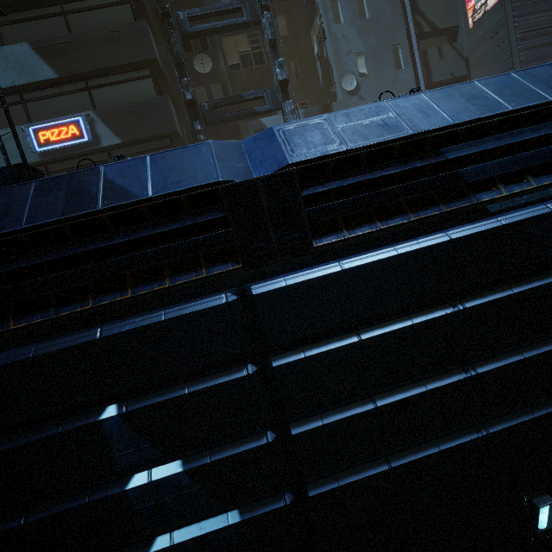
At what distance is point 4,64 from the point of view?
36.3 ft

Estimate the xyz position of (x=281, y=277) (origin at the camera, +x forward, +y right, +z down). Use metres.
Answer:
(3.54, 0.07, 0.02)

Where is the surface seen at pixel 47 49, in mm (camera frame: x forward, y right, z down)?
(11188, -9282, -9177)

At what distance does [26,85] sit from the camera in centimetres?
1132

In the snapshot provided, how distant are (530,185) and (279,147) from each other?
12.4 feet

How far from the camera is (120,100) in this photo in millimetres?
11969

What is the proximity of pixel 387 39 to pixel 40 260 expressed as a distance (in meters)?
20.2

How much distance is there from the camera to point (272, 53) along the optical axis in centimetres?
1337

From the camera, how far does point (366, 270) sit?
3.48 meters

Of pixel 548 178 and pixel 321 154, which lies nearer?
pixel 321 154

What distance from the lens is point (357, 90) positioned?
1568 centimetres

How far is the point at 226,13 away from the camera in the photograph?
516 inches

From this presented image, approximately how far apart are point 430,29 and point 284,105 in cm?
1242

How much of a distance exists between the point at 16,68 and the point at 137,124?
4947 millimetres

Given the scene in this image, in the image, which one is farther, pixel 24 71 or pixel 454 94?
pixel 24 71

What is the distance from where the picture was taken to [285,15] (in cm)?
1909

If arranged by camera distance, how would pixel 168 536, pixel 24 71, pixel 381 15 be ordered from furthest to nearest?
pixel 381 15, pixel 24 71, pixel 168 536

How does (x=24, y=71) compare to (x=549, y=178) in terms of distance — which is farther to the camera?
(x=24, y=71)

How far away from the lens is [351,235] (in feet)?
12.7

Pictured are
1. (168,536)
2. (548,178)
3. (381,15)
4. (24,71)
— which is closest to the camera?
(168,536)

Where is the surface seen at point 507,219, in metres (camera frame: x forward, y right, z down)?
(3.68, 3.09, -0.75)

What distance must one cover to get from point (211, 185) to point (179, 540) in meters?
4.61

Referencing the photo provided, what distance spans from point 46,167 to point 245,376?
1393cm
